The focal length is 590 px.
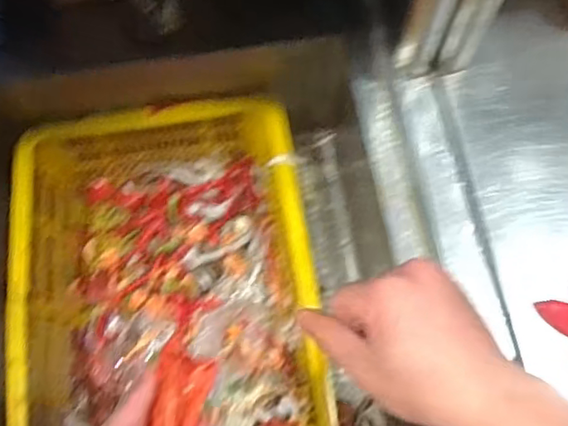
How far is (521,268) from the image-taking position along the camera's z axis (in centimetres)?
59.7

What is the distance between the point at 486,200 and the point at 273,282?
0.306 m

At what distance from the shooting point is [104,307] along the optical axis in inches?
32.52

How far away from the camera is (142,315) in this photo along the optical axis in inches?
31.83

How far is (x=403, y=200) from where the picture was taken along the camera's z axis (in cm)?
64.4

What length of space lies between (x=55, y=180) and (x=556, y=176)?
2.078 feet

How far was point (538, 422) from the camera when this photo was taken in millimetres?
280

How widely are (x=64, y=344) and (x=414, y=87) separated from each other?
22.67 inches

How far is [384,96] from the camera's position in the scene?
0.684 m

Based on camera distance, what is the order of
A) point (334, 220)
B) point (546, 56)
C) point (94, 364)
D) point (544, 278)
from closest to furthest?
point (544, 278)
point (546, 56)
point (94, 364)
point (334, 220)

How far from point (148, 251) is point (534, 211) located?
1.655 feet

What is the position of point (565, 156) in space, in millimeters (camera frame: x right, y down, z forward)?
(296, -60, 634)

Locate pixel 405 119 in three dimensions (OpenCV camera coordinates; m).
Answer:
(0.136, -0.104, 0.662)

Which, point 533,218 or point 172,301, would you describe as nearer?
point 533,218

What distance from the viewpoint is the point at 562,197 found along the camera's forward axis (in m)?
0.617

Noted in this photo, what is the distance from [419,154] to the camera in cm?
64.4

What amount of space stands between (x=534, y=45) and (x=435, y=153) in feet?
0.605

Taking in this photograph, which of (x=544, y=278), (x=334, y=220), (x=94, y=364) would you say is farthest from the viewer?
(x=334, y=220)

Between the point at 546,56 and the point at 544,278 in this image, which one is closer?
the point at 544,278

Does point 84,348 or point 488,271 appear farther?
point 84,348

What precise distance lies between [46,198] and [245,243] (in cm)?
28.4

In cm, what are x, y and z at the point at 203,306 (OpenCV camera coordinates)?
(-10.9, 12.5, 78.9)

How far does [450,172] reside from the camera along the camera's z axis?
0.635m
